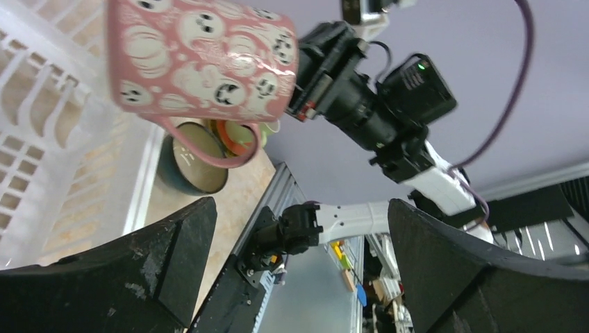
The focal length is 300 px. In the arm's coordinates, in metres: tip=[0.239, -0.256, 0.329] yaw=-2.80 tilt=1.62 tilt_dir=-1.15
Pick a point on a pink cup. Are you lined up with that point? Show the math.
Pink cup: pixel (203, 53)
Going straight down, the gripper lands at: (11, 319)
Offset right in the image ≈ -0.065 m, ignoring height (the point only appears right of the landing spot because of the viewpoint)
Offset up in the image ≈ 0.090 m
Image right, in the arm's axes = (cos(yaw), sin(yaw)) = (cos(-2.80), sin(-2.80)) = (-0.942, -0.335)
Image up, in the arm's axes = (-sin(yaw), cos(yaw)) = (0.335, -0.942)
Move = offset right · image right + offset up · image up = -0.065 · (-0.942, -0.335) + 0.090 · (0.335, -0.942) = (0.091, -0.063) m
Goal = tip + move = (0.239, -0.256) + (0.091, -0.063) = (0.330, -0.319) m
Length of the move = √(0.091² + (-0.063)²) = 0.111 m
Lined up (within 0.02 m)? 0.111 ≥ 0.02, so no
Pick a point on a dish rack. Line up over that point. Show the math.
Dish rack: pixel (80, 148)
Going straight down, the gripper lands at: (11, 319)
Offset right in the image ≈ -0.046 m, ignoring height (the point only appears right of the landing spot because of the viewpoint)
Offset up in the image ≈ 0.165 m
Image right, in the arm's axes = (cos(yaw), sin(yaw)) = (cos(-2.80), sin(-2.80)) = (-0.942, -0.335)
Image up, in the arm's axes = (-sin(yaw), cos(yaw)) = (0.335, -0.942)
Move = offset right · image right + offset up · image up = -0.046 · (-0.942, -0.335) + 0.165 · (0.335, -0.942) = (0.099, -0.140) m
Goal = tip + move = (0.239, -0.256) + (0.099, -0.140) = (0.338, -0.396) m
Length of the move = √(0.099² + (-0.140)²) = 0.171 m
Lined up before moving (within 0.02 m)? 0.171 ≥ 0.02, so no
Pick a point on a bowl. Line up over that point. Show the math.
Bowl: pixel (178, 177)
Going straight down, the gripper lands at: (11, 319)
Offset right in the image ≈ 0.077 m
Offset up in the image ≈ 0.217 m
Image right, in the arm's axes = (cos(yaw), sin(yaw)) = (cos(-2.80), sin(-2.80)) = (-0.942, -0.335)
Image up, in the arm's axes = (-sin(yaw), cos(yaw)) = (0.335, -0.942)
Move = offset right · image right + offset up · image up = 0.077 · (-0.942, -0.335) + 0.217 · (0.335, -0.942) = (0.000, -0.230) m
Goal = tip + move = (0.239, -0.256) + (0.000, -0.230) = (0.239, -0.486) m
Length of the move = √(0.000² + (-0.230)²) = 0.230 m
Lined up before moving (within 0.02 m)? 0.230 ≥ 0.02, so no
